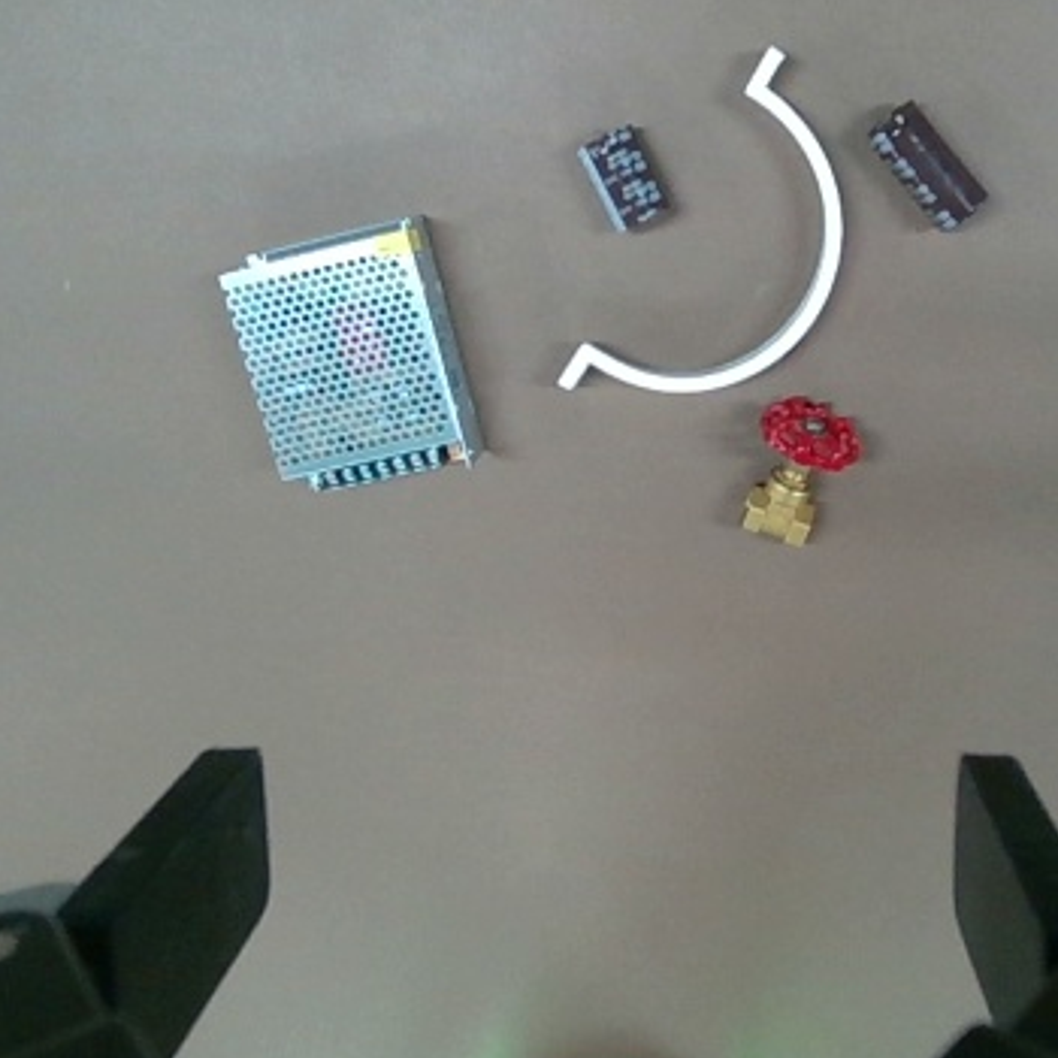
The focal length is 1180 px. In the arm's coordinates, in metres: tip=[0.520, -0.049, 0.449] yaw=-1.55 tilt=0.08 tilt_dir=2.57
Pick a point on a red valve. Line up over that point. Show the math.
Red valve: at (805, 430)
Where the gripper would land: (703, 359)
Offset right in the image ≈ 0.052 m
Offset up in the image ≈ -0.032 m
Image right, in the arm's axes = (cos(yaw), sin(yaw)) = (cos(-1.55), sin(-1.55)) = (0.021, -1.000)
Image up, in the arm's axes = (-sin(yaw), cos(yaw)) = (1.000, 0.021)
Move = offset right * image right + offset up * image up = 0.052 * (0.021, -1.000) + (-0.032) * (1.000, 0.021) = (-0.031, -0.053) m
Goal = tip + move = (0.520, -0.049) + (-0.031, -0.053) = (0.489, -0.102) m
Distance to move = sqrt((-0.031)^2 + (-0.053)^2) = 0.061 m
Already lined up (within 0.02 m)? 0.061 >= 0.02, so no
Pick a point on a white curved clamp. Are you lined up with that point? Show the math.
White curved clamp: at (590, 355)
Where the gripper would land: (703, 359)
Offset right in the image ≈ -0.056 m
Offset up in the image ≈ 0.006 m
Image right, in the arm's axes = (cos(yaw), sin(yaw)) = (cos(-1.55), sin(-1.55)) = (0.021, -1.000)
Image up, in the arm's axes = (-sin(yaw), cos(yaw)) = (1.000, 0.021)
Move = offset right * image right + offset up * image up = -0.056 * (0.021, -1.000) + 0.006 * (1.000, 0.021) = (0.005, 0.056) m
Goal = tip + move = (0.520, -0.049) + (0.005, 0.056) = (0.525, 0.007) m
Distance to move = sqrt(0.005^2 + 0.056^2) = 0.056 m
Lined up (within 0.02 m)? 0.056 >= 0.02, so no
